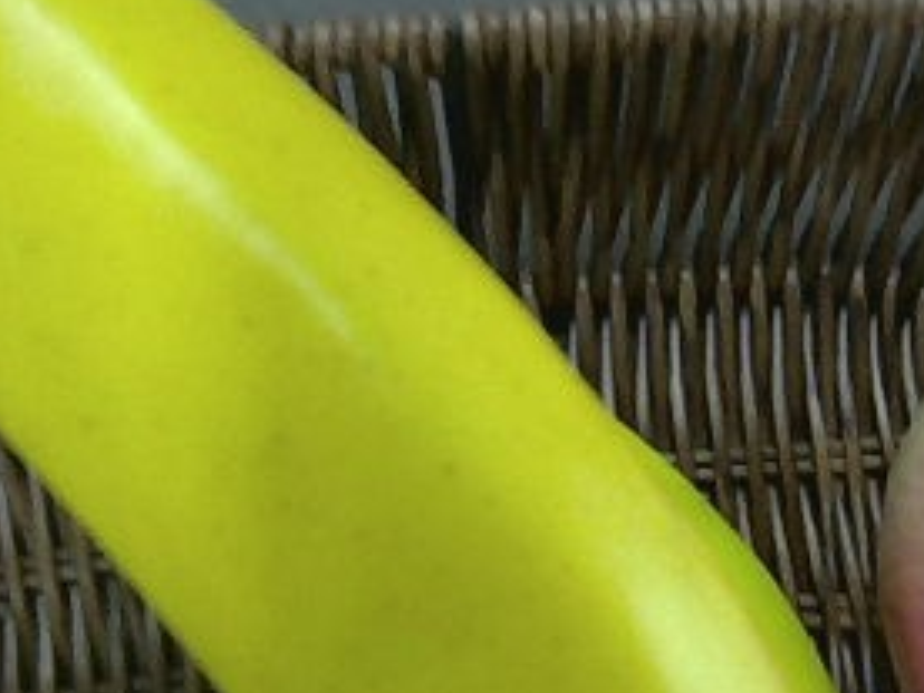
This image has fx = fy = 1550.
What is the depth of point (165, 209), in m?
0.11
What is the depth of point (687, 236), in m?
0.24
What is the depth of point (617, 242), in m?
0.24
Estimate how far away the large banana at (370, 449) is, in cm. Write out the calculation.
True size ≈ 3.6 cm
Opposite edges: (154, 605), (537, 330)
Apparent size = √((537 - 154)² + (605 - 330)²) = 472 px
Distance = focal length · true size / apparent size = 1550 · 3.6 / 472 = 11.8 cm
